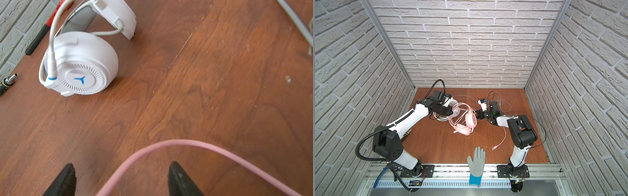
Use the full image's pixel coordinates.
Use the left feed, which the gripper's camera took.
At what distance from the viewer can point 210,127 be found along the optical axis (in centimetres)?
17.6

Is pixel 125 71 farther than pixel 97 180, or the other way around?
pixel 125 71

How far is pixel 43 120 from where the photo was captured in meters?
0.291

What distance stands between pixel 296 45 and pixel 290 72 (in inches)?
1.03

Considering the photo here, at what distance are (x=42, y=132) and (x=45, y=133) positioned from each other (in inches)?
0.58

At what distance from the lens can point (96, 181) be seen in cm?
20.2

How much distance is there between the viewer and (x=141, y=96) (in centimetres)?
22.0

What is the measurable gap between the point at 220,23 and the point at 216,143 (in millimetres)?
131

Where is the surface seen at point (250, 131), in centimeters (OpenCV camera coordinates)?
(7.6, 2.4, 16.3)

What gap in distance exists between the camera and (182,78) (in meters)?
0.206

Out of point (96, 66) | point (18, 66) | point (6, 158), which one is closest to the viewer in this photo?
point (96, 66)

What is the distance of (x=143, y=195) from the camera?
0.177 m

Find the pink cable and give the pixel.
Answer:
(175, 142)

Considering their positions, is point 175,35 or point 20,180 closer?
point 175,35

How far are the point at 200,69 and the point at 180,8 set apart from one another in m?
0.105

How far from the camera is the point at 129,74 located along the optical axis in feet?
0.793

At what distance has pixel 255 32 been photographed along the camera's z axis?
0.191m

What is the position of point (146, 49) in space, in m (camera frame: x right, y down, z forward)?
(-0.016, -0.068, 0.246)
